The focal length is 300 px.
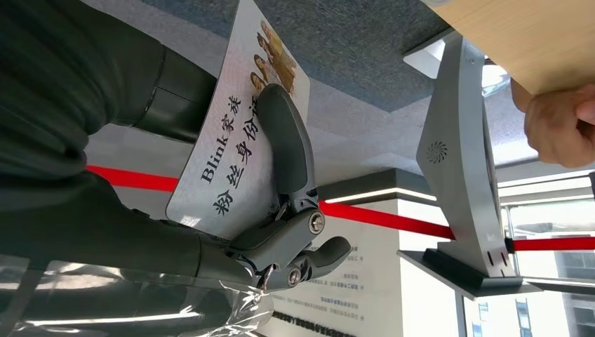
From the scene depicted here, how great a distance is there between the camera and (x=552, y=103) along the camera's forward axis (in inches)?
12.57

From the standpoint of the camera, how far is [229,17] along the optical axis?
1288mm

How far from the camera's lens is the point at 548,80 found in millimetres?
314

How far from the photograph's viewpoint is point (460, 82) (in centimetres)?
118.4

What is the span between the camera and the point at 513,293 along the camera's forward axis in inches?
38.30

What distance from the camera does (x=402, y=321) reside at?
2.754 m

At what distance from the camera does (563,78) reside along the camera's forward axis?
311 millimetres
